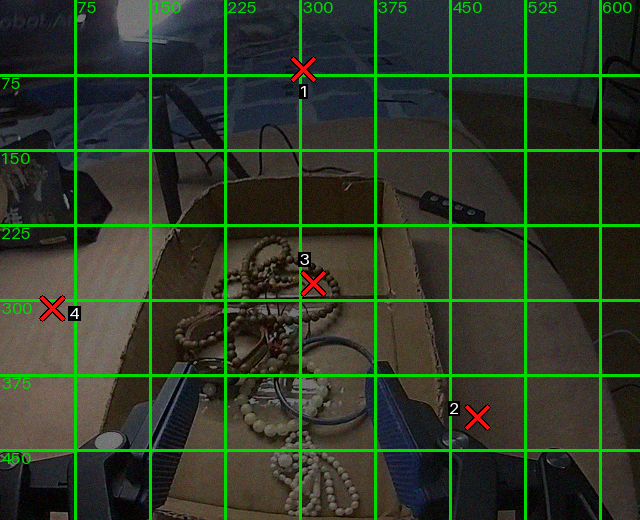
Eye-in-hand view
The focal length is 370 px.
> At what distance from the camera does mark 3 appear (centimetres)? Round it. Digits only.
30
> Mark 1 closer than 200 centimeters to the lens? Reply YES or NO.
YES.
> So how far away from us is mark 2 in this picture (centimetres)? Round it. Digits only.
21
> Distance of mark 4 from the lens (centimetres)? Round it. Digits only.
30
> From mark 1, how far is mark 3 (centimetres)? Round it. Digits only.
69
